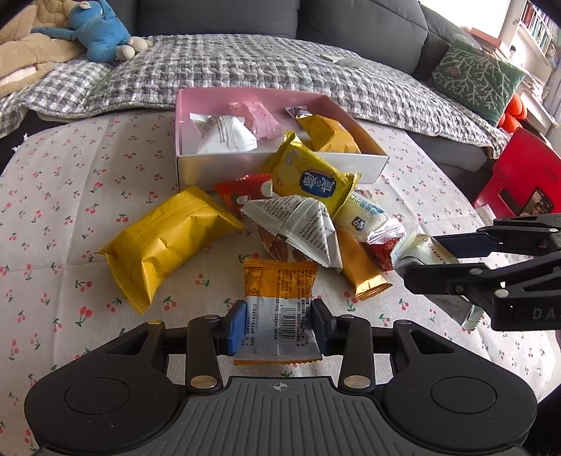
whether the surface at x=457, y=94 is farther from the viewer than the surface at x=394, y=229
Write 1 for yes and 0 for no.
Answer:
1
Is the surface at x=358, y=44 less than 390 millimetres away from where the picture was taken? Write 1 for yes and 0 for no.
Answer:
0
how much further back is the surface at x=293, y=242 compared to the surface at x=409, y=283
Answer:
42 millimetres
